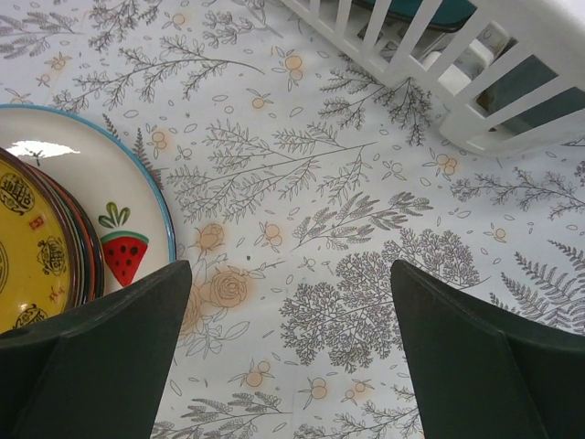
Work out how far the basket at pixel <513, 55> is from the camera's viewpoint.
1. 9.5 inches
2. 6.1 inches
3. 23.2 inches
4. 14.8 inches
2
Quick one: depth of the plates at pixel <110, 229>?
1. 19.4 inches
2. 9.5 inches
2
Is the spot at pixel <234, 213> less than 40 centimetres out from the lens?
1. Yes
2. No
1
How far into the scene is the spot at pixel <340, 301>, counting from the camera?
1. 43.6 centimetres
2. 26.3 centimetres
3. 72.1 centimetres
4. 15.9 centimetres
2
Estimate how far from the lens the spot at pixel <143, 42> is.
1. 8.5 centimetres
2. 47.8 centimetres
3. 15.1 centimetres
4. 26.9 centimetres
4
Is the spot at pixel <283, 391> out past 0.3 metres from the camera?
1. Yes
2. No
2
